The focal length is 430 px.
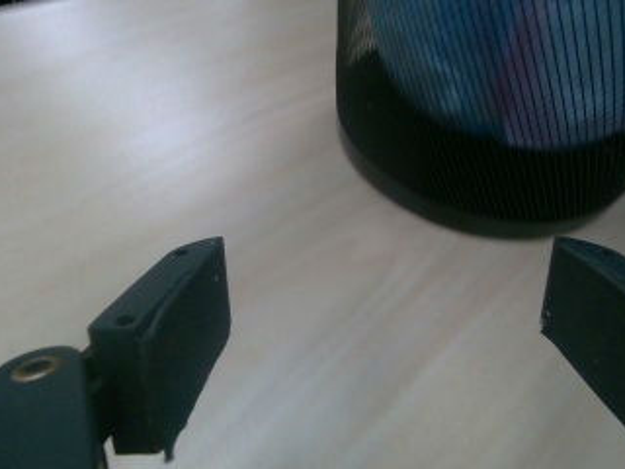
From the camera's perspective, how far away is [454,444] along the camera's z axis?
158 mm

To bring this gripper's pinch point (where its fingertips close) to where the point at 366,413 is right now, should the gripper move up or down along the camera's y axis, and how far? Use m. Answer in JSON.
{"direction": "down", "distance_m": 0.063}

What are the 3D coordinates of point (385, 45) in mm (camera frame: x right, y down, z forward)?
(37, -94, 208)

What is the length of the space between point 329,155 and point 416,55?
83 mm

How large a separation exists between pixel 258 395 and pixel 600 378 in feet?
0.407

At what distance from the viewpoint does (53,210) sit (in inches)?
8.77

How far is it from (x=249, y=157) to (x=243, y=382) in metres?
0.135

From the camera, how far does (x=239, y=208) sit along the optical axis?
0.230 metres

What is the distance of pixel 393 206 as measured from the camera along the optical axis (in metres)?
0.236

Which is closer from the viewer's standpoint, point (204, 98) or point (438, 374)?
point (438, 374)

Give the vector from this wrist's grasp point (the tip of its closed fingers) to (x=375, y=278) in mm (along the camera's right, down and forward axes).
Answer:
(13, 14, 92)

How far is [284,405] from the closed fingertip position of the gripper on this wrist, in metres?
0.084

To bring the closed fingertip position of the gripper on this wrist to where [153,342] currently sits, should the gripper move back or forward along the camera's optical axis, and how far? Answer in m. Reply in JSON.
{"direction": "back", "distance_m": 0.045}

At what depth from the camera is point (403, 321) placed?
19.1 centimetres

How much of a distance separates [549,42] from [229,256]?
16.9cm

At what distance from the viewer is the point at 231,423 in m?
0.161

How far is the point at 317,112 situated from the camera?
0.287 meters

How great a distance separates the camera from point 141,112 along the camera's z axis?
0.908ft

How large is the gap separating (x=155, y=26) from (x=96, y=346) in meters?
0.349

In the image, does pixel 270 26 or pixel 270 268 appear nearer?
pixel 270 268

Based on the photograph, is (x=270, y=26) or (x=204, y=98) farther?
(x=270, y=26)

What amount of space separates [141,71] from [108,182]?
0.111m

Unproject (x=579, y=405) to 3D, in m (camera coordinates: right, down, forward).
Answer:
(0.112, 0.072, 0.169)

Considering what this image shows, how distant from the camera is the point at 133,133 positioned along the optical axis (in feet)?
0.865

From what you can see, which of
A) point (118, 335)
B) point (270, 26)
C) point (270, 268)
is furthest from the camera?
point (270, 26)

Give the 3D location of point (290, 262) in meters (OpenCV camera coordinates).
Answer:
(-0.011, 0.014, 0.209)

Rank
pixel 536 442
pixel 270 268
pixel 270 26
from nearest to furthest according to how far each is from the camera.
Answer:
pixel 536 442
pixel 270 268
pixel 270 26
